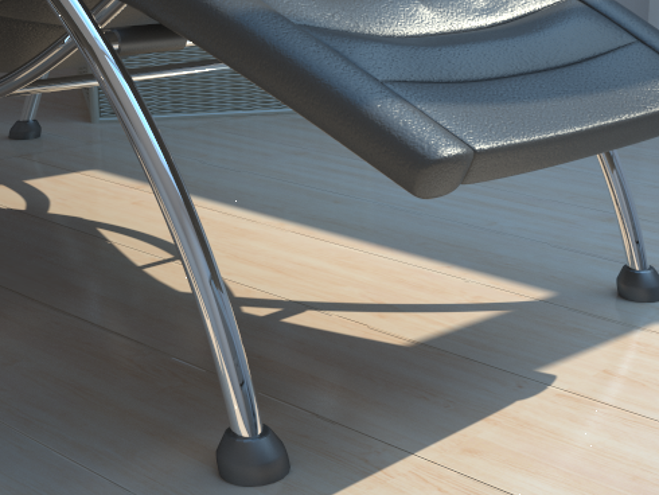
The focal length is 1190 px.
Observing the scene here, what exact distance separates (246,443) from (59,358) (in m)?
0.43

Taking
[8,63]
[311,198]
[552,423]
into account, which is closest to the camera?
[552,423]

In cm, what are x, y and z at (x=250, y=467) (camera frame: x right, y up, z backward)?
(-8, -22, -122)

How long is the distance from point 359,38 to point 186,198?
25cm

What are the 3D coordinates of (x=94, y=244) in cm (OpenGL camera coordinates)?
(-39, 1, -207)

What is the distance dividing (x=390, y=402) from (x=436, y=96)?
39cm

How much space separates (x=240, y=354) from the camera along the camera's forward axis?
4.07 ft

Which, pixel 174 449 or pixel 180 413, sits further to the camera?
pixel 180 413

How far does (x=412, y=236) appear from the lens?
6.85 feet

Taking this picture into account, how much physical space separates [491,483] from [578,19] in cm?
64

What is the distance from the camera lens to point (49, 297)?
1.80 metres

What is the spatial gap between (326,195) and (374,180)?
6.2 inches

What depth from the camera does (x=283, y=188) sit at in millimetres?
2429

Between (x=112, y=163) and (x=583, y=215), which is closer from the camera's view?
(x=583, y=215)

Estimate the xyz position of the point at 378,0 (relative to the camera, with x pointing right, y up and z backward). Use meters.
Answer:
(0.06, 0.30, -1.44)

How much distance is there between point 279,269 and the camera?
1916mm

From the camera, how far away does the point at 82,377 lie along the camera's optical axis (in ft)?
4.96

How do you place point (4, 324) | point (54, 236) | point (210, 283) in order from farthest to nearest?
point (54, 236) → point (4, 324) → point (210, 283)

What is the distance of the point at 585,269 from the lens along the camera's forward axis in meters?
1.89

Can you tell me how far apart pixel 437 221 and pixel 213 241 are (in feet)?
1.35

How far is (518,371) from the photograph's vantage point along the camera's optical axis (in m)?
1.49

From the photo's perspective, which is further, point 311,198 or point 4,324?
point 311,198

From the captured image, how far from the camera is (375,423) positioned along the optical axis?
1.36m
